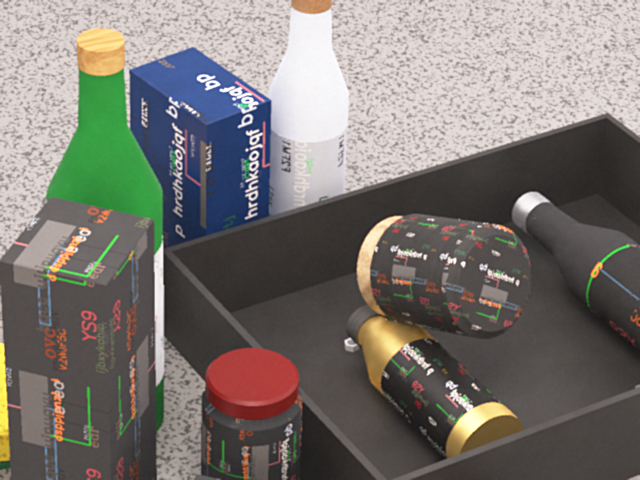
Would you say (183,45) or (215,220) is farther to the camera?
(183,45)

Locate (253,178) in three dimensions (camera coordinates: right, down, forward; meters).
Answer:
(-0.049, -0.045, 1.704)

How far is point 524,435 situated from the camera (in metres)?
1.511

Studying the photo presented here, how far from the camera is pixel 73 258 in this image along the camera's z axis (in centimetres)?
141.1

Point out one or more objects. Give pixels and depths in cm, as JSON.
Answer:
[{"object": "bottle", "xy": [307, 114], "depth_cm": 170.9}, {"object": "jar", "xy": [251, 417], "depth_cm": 147.5}]

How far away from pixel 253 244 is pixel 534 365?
8.78 inches

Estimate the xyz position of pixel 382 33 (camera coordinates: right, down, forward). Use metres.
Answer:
(0.056, -0.186, 2.096)

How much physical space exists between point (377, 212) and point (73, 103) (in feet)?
1.138

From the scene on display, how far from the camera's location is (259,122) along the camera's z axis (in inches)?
66.16

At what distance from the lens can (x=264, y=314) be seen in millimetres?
1733

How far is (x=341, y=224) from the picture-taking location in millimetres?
1747

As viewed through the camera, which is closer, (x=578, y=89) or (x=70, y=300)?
(x=70, y=300)

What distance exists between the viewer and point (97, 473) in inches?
58.13

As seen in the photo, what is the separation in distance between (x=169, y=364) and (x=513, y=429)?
0.874 feet

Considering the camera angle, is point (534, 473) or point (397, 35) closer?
point (534, 473)

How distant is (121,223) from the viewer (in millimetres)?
1444

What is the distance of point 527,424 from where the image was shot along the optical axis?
163.5 cm

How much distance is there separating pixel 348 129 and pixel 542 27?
25.7 centimetres
